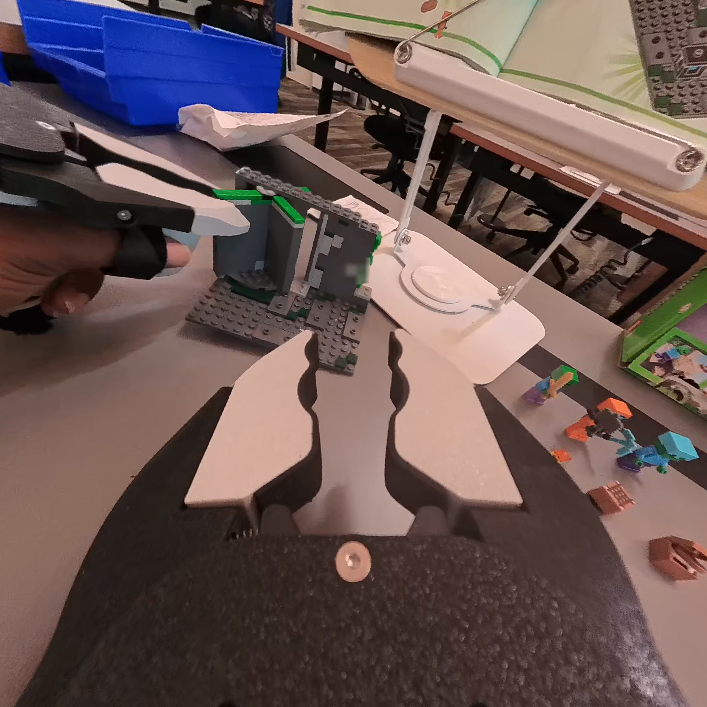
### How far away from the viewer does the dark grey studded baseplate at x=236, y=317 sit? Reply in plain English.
The distance from the camera to the dark grey studded baseplate at x=236, y=317 is 22.6 cm.

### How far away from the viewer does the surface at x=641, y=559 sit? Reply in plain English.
The distance from the camera to the surface at x=641, y=559 is 19.0 cm.

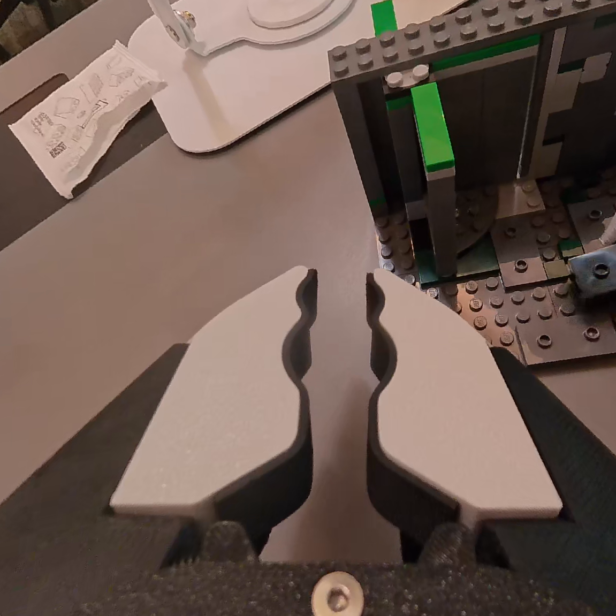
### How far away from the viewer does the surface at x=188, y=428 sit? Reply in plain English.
The distance from the camera to the surface at x=188, y=428 is 7.7 cm.

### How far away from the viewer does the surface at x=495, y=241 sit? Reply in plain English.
The distance from the camera to the surface at x=495, y=241 is 17.3 cm.

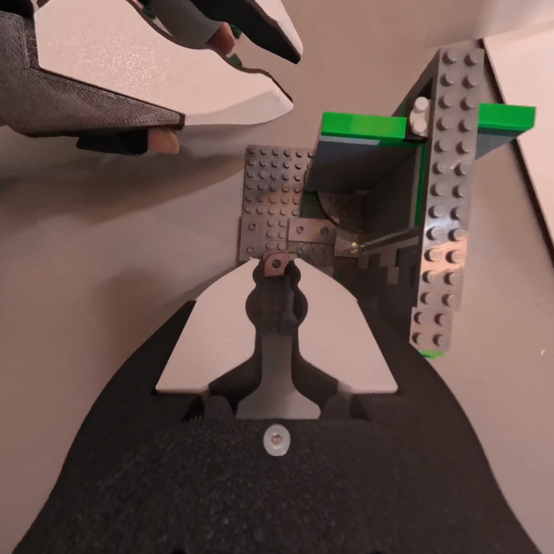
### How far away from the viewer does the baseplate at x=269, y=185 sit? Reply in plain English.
The distance from the camera to the baseplate at x=269, y=185 is 16.1 cm.

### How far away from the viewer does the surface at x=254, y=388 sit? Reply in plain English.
The distance from the camera to the surface at x=254, y=388 is 7.6 cm.

